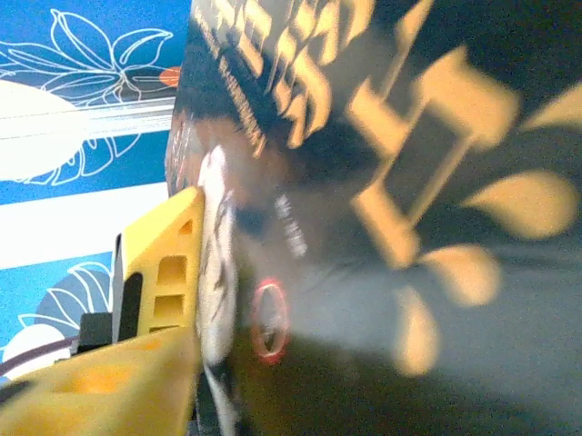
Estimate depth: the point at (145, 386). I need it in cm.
6.9 cm

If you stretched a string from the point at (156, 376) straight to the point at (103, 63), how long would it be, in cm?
56.3 cm

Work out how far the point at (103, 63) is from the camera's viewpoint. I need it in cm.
51.2 cm

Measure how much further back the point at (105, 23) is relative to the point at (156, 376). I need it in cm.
36.5 cm

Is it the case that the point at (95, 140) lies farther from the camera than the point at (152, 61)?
yes

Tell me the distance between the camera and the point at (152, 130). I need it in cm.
65.4 cm

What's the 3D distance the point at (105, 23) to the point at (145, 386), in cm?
50.3 cm

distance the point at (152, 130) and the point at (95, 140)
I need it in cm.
10.1 cm

